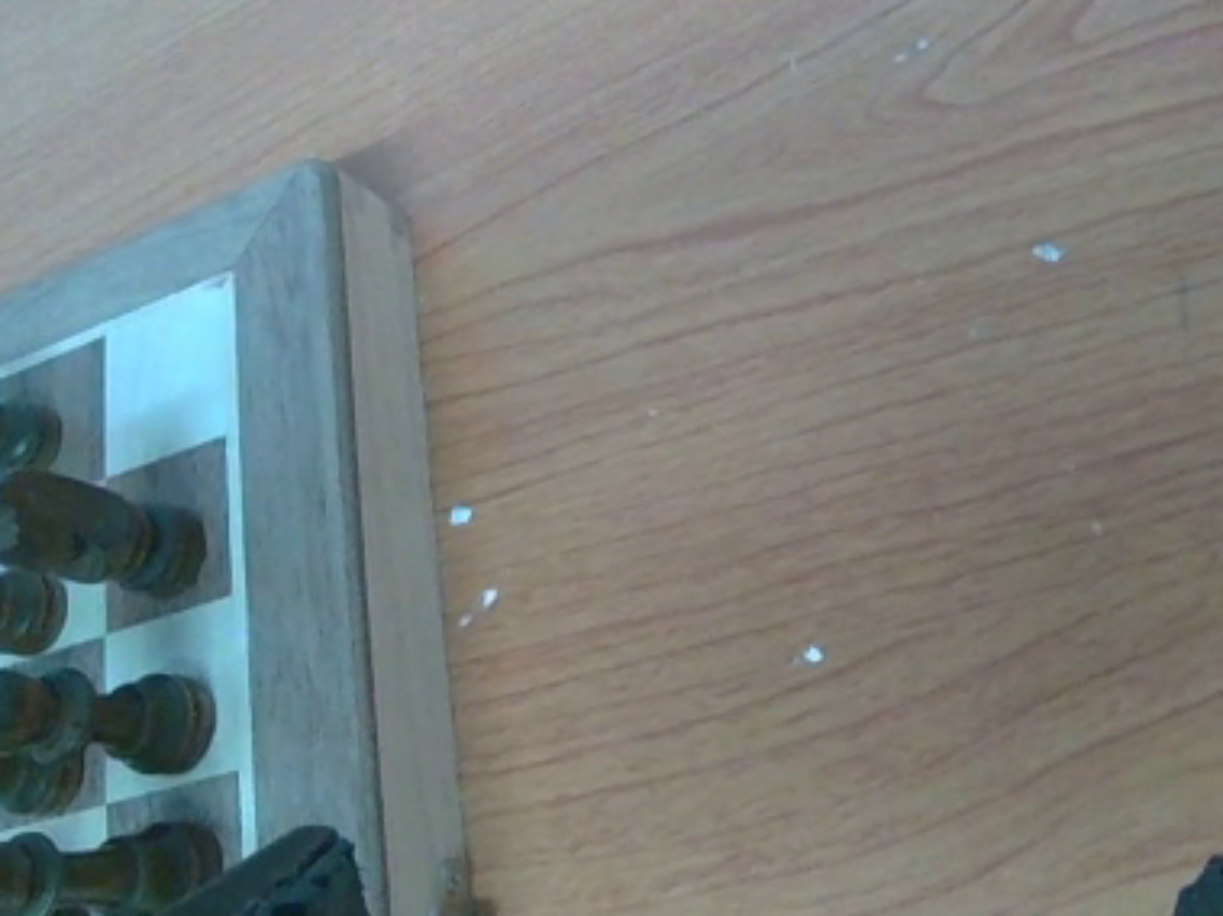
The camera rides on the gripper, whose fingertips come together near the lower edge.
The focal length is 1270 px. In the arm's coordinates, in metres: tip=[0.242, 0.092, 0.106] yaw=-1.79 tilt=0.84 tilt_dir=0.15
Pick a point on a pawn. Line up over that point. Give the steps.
Pawn: pixel (8, 433)
Spot straight below the gripper: (1044, 867)
Offset right in the picture ≈ -0.184 m
Offset up in the picture ≈ 0.079 m
Picture right, in the arm's axes = (cos(yaw), sin(yaw)) = (cos(-1.79), sin(-1.79)) = (-0.217, -0.976)
Picture up, in the arm's axes = (-sin(yaw), cos(yaw)) = (0.976, -0.217)
Move = offset right × picture right + offset up × picture up = -0.184 × (-0.217, -0.976) + 0.079 × (0.976, -0.217) = (0.117, 0.162) m
Target = tip + move = (0.242, 0.092) + (0.117, 0.162) = (0.359, 0.254) m
Length of the move = √(0.117² + 0.162²) = 0.200 m
Lined up before moving (within 0.02 m)? 0.200 ≥ 0.02, so no
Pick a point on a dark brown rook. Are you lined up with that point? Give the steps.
Dark brown rook: pixel (59, 524)
Spot straight below the gripper: (1044, 867)
Offset right in the picture ≈ -0.142 m
Offset up in the picture ≈ 0.053 m
Picture right, in the arm's axes = (cos(yaw), sin(yaw)) = (cos(-1.79), sin(-1.79)) = (-0.217, -0.976)
Picture up, in the arm's axes = (-sin(yaw), cos(yaw)) = (0.976, -0.217)
Move = offset right × picture right + offset up × picture up = -0.142 × (-0.217, -0.976) + 0.053 × (0.976, -0.217) = (0.083, 0.127) m
Target = tip + move = (0.242, 0.092) + (0.083, 0.127) = (0.325, 0.219) m
Length of the move = √(0.083² + 0.127²) = 0.152 m
Lined up (within 0.02 m)? 0.152 ≥ 0.02, so no
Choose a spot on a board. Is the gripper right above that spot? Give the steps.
Board: pixel (224, 362)
Spot straight below the gripper: (1044, 867)
Offset right in the picture ≈ -0.141 m
Offset up in the picture ≈ 0.090 m
Picture right, in the arm's axes = (cos(yaw), sin(yaw)) = (cos(-1.79), sin(-1.79)) = (-0.217, -0.976)
Picture up, in the arm's axes = (-sin(yaw), cos(yaw)) = (0.976, -0.217)
Move = offset right × picture right + offset up × picture up = -0.141 × (-0.217, -0.976) + 0.090 × (0.976, -0.217) = (0.118, 0.118) m
Target = tip + move = (0.242, 0.092) + (0.118, 0.118) = (0.360, 0.210) m
Length of the move = √(0.118² + 0.118²) = 0.167 m
Lined up (within 0.02 m)? 0.167 ≥ 0.02, so no
